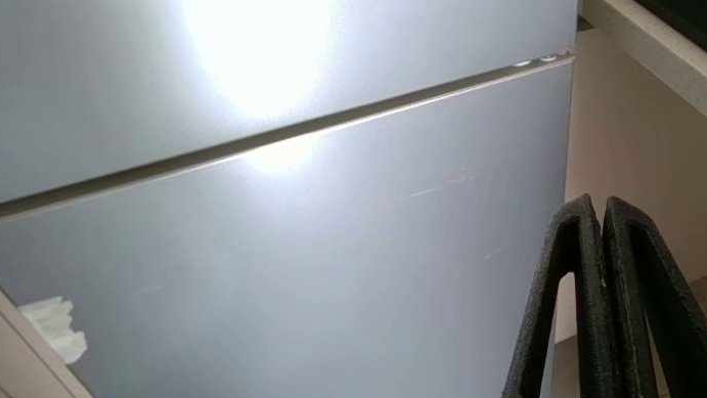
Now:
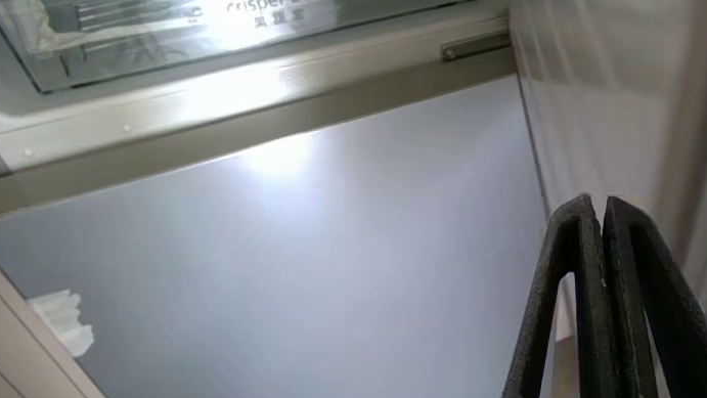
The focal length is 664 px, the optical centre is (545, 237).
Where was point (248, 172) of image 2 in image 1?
[248, 176]
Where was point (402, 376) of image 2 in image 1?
[400, 380]
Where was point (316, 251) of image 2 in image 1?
[313, 256]
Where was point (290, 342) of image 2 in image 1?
[286, 347]
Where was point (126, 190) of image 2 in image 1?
[119, 196]
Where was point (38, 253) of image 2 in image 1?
[30, 260]
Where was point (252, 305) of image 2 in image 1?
[248, 310]
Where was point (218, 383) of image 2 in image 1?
[214, 388]
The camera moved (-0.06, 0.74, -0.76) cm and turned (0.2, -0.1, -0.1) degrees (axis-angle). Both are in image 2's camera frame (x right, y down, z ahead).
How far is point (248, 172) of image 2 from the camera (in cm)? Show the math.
Same point in image 1: (248, 176)
Lens distortion: small
Without the rotation = (248, 176) rotated by (-0.2, 0.1, 0.1) degrees = (250, 178)
Disparity in y = 178 − 172 = 6 px, too small to triangulate
Estimated depth ≈ 65.5 cm
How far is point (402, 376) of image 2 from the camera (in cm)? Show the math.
Same point in image 1: (400, 380)
Lens distortion: small
Without the rotation = (400, 380) rotated by (-0.2, 0.1, 0.1) degrees = (401, 382)
Disparity in y = 382 − 376 = 6 px, too small to triangulate
Estimated depth ≈ 99.4 cm
